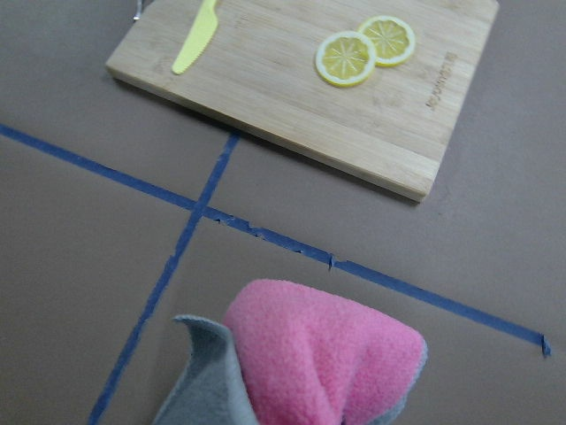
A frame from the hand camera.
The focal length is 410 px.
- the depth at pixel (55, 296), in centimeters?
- The depth is 34.1 cm.
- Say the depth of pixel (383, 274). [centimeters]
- Roughly 34.6 cm.
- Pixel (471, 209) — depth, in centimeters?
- Roughly 36.4 cm from the viewpoint.
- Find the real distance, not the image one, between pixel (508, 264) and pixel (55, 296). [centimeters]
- About 38.3 cm apart.
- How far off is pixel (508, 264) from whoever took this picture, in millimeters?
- Approximately 348 mm.
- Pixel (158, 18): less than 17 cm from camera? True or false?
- false
